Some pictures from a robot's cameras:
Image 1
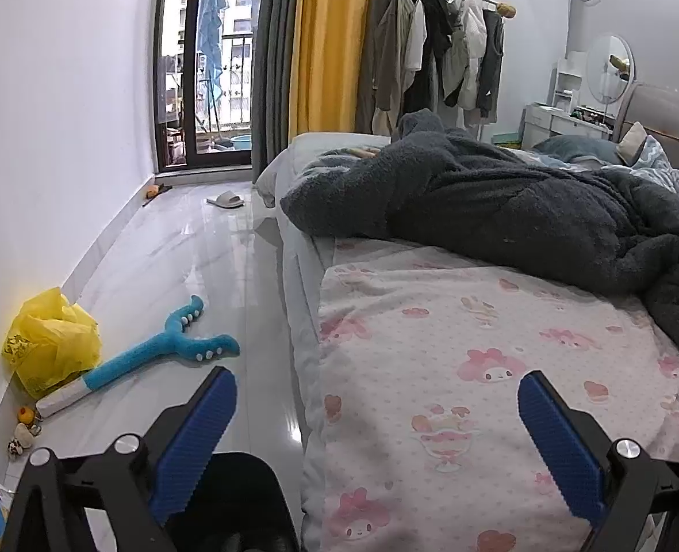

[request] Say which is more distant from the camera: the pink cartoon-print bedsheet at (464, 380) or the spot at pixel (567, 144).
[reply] The spot at pixel (567, 144)
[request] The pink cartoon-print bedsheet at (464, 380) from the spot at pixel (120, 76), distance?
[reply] 2.00 m
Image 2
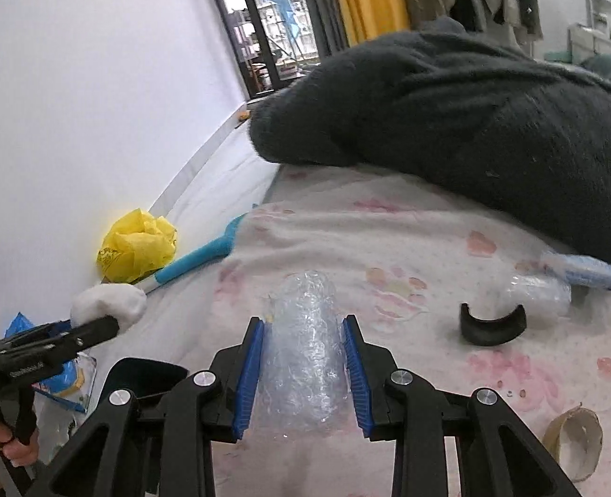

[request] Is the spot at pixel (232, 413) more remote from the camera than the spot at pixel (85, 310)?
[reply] No
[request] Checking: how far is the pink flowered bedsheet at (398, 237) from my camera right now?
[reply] 0.26 m
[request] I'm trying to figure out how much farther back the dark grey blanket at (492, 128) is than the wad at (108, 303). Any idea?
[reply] 0.04 m
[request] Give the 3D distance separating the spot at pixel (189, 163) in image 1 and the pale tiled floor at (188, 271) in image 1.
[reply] 1.31 m
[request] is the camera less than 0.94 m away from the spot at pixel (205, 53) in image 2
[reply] No
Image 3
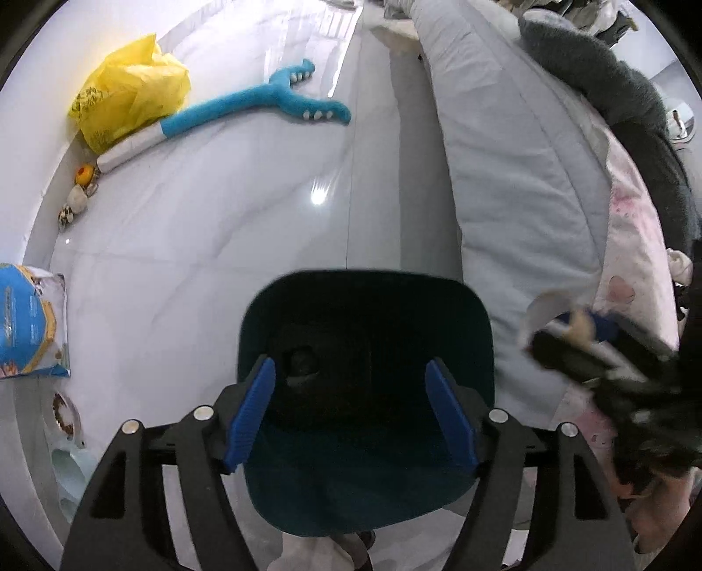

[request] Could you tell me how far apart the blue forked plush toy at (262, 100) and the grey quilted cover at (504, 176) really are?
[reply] 0.56 m
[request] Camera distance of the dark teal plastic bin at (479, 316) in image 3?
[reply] 0.24 m
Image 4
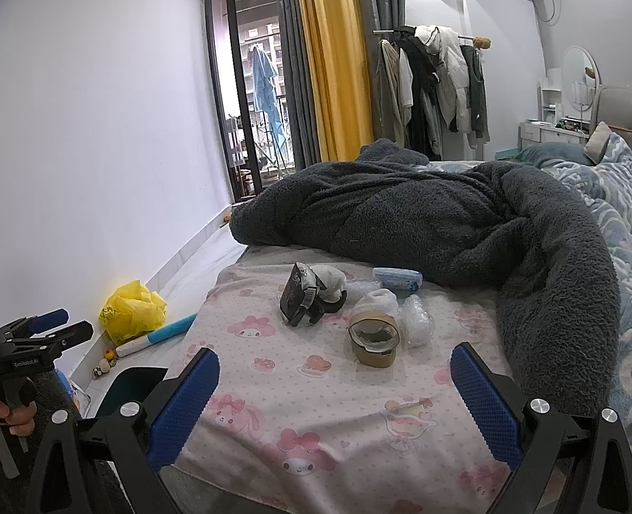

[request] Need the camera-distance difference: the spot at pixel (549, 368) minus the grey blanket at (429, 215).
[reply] -0.27 m
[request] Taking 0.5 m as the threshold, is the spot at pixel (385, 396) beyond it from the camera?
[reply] No
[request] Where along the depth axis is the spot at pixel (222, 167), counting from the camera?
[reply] 2.43 m
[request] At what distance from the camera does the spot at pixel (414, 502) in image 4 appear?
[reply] 0.17 m
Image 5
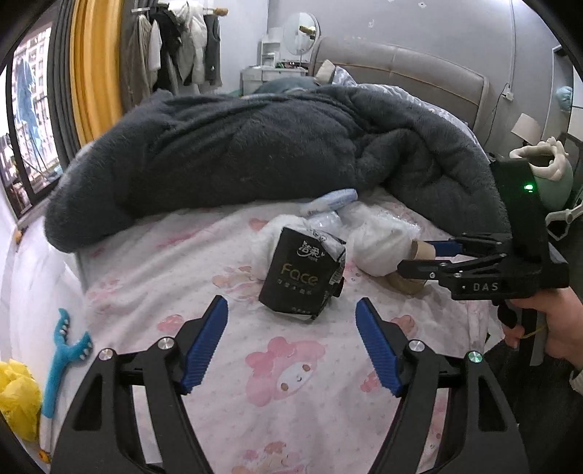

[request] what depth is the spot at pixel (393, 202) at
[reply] 0.37 m
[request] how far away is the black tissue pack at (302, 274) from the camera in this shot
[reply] 0.18 m
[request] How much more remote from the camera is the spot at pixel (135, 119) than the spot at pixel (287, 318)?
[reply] 0.04 m
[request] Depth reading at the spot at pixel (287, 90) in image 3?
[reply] 0.51 m
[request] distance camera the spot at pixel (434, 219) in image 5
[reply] 0.32 m
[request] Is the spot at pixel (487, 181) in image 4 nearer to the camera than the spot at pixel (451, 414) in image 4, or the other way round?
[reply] The spot at pixel (451, 414) in image 4
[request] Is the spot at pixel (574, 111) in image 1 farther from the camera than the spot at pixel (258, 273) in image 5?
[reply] Yes
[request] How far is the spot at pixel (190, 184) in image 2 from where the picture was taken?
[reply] 1.46 m
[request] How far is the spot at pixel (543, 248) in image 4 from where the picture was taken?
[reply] 0.27 m
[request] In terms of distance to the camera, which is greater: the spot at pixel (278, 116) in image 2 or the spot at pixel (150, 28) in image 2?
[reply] The spot at pixel (150, 28) in image 2
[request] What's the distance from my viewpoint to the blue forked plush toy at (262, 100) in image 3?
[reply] 0.51 m
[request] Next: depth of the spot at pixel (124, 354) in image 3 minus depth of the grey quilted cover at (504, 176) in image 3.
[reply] 0.07 m
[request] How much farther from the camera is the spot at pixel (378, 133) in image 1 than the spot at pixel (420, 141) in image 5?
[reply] 1.62 m
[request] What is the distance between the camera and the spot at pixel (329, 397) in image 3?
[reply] 0.41 m
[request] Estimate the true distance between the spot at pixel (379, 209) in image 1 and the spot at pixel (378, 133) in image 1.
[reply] 1.62 m
